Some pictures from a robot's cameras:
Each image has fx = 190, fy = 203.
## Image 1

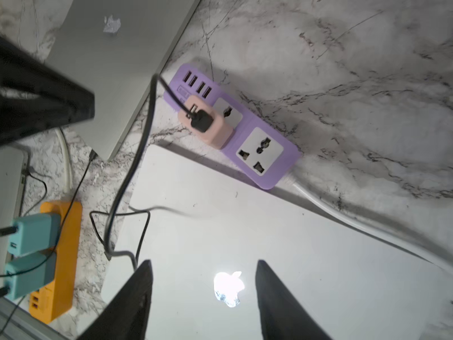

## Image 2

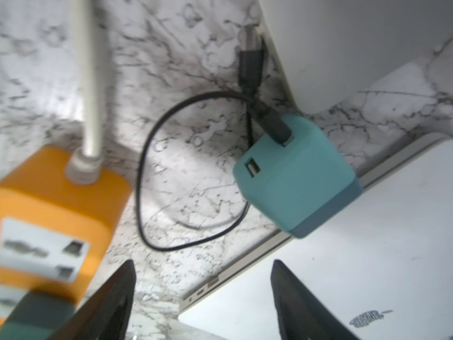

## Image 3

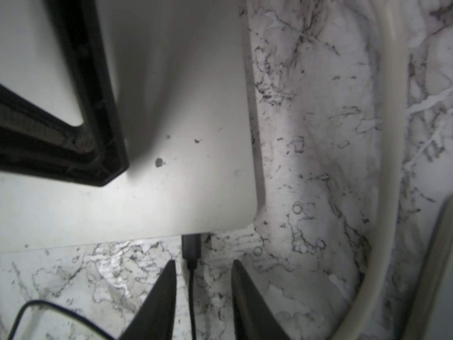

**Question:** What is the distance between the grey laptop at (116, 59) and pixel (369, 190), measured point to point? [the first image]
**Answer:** 349 mm.

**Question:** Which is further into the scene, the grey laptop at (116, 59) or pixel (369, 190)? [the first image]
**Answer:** The grey laptop at (116, 59).

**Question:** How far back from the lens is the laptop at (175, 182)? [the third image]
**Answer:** 93 mm.

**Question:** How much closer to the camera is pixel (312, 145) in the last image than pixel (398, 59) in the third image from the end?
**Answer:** 86 mm.

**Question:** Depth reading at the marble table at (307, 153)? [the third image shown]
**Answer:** 114 mm.

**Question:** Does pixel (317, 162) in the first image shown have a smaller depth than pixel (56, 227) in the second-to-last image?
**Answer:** No.

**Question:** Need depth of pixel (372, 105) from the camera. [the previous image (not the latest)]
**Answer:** 106 mm.

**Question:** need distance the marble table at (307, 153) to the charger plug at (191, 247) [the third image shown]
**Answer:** 80 mm.

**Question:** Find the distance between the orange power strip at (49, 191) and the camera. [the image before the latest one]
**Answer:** 69 mm.

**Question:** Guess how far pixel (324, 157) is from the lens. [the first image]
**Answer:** 209 mm.

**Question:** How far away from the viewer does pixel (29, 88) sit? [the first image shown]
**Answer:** 87 mm.

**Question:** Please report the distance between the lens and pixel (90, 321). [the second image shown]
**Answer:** 57 mm.

